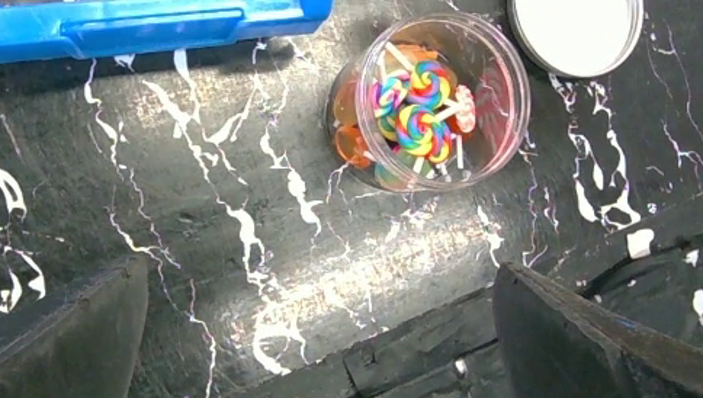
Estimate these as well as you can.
1. Report the depth value at the blue bin at (129, 28).
26 cm
2. the camera and the jar at (429, 118) more than 10 cm apart? Return a boolean.
true
3. Is the point at (29, 141) nearer to the point the photo was taken from than the point at (466, 217)? Return a boolean.
true
